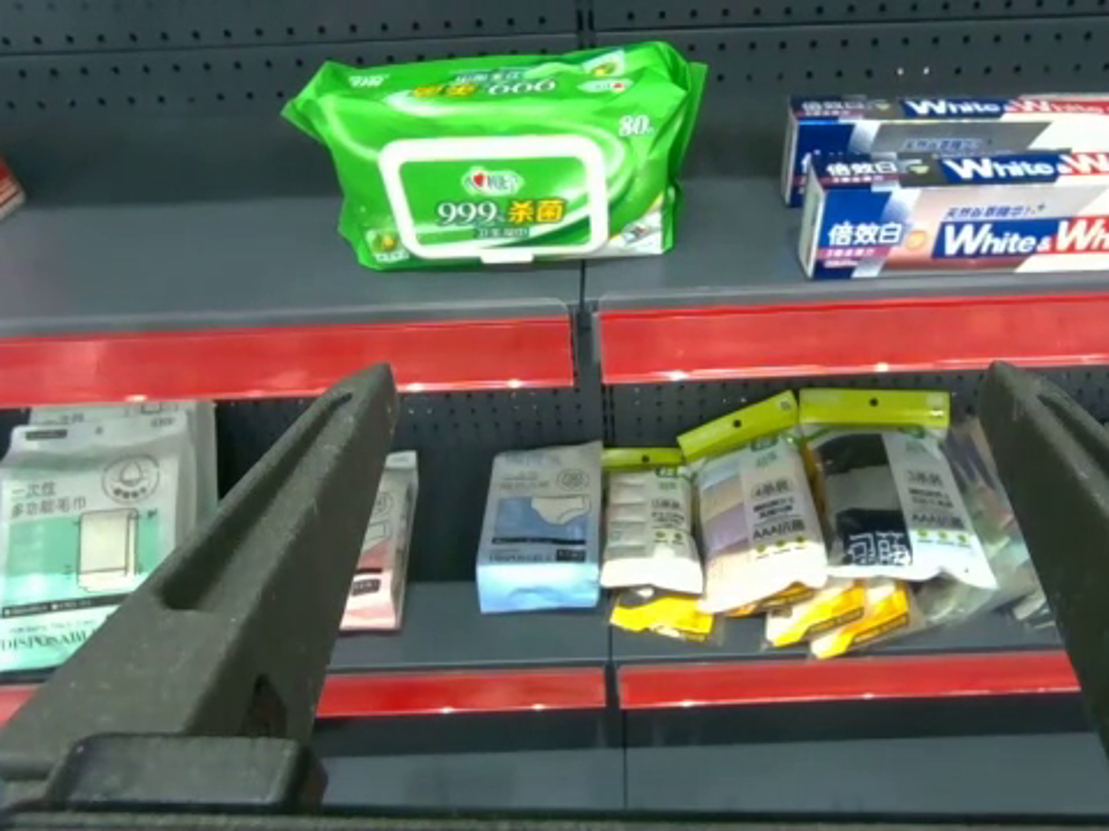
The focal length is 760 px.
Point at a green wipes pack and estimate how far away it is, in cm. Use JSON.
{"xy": [507, 153], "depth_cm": 38.6}
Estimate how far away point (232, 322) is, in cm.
42.5
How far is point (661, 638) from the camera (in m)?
0.74
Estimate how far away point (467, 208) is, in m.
0.41
